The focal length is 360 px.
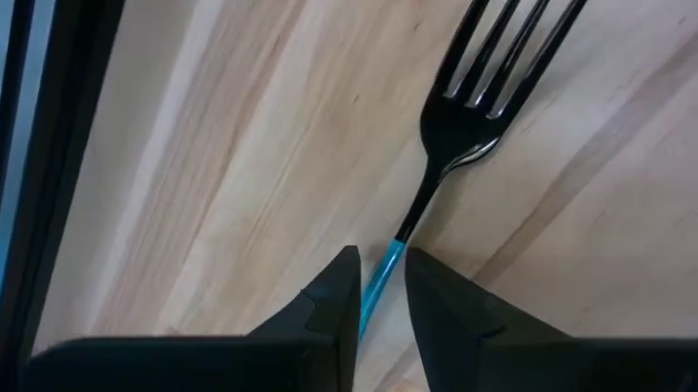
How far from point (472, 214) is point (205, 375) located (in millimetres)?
84

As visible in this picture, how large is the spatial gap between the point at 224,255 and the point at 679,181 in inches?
5.35

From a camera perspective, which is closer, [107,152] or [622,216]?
[622,216]

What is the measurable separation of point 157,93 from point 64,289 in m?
0.111

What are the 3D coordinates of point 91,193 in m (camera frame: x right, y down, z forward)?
(-0.102, -0.001, 0.140)

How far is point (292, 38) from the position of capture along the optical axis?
0.102 meters

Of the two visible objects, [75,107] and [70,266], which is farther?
[70,266]

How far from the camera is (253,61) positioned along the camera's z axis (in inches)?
4.20

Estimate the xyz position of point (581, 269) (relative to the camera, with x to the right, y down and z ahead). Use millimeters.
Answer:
(64, 20, 97)

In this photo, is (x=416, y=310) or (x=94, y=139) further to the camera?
(x=94, y=139)

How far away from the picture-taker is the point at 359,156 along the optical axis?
0.347ft

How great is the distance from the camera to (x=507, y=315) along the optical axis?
6.5cm

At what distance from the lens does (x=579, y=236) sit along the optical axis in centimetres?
9.5

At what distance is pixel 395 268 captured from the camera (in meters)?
0.113

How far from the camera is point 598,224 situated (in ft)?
0.305

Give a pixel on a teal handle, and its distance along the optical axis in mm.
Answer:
(381, 276), 111 mm

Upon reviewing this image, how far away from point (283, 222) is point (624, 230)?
0.321 ft

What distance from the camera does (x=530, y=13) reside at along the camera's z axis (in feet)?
0.273
